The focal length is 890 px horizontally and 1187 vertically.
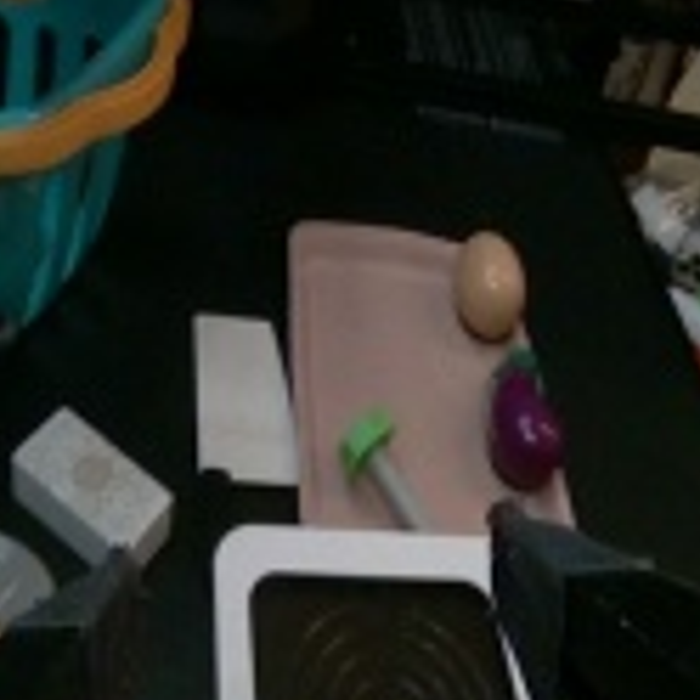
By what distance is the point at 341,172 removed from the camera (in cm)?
61.4

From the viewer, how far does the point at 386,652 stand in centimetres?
36.9

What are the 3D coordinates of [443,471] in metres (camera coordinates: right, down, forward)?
(0.049, 0.049, 0.471)

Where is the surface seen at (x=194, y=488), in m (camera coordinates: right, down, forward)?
(-0.076, 0.051, 0.429)

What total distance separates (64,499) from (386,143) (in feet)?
1.122

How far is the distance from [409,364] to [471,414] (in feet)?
0.137

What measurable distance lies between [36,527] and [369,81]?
1.304 feet

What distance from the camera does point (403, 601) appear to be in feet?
1.266

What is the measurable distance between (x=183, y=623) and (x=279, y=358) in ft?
0.483

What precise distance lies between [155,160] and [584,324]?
287mm

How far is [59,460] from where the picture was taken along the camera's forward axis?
1.301ft

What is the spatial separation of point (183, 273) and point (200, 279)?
1.0 centimetres

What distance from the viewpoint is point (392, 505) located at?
440 mm

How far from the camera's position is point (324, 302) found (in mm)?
528

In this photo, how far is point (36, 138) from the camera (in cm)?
36.9

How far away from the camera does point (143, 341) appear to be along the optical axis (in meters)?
0.480

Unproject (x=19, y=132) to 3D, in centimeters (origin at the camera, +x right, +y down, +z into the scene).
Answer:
(-13.7, -6.8, 36.6)

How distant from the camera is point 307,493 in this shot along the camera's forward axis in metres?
0.435
